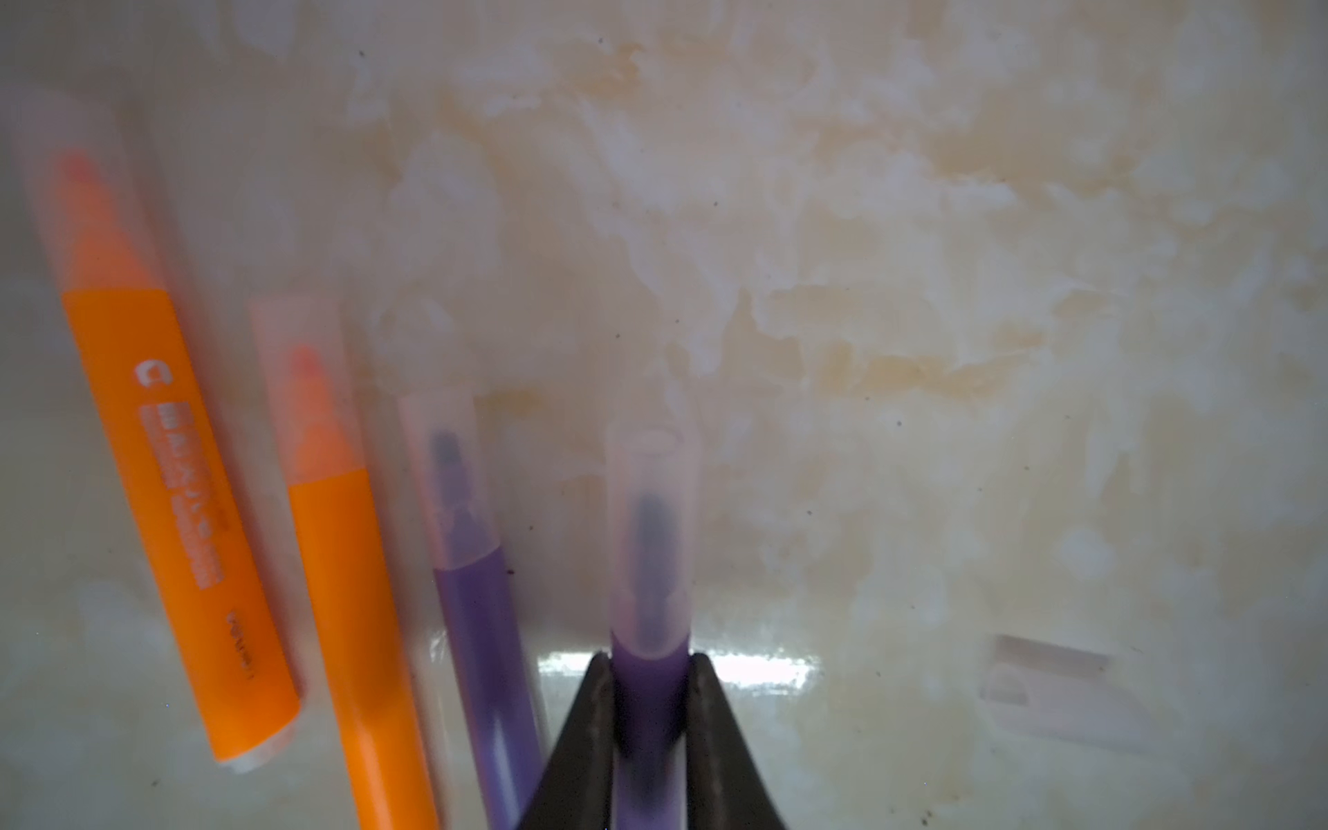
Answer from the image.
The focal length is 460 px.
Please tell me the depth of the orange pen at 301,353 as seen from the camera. approx. 10.3 centimeters
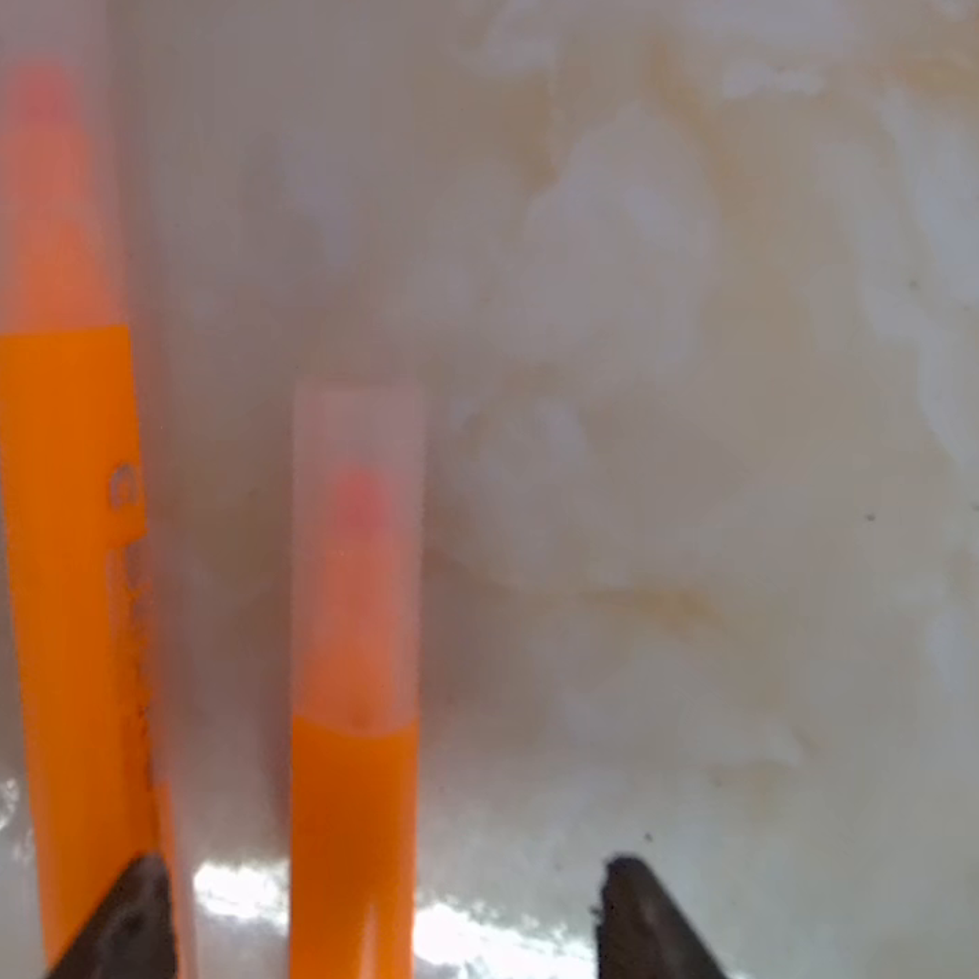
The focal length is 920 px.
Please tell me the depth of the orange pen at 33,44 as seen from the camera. approx. 10.5 centimeters
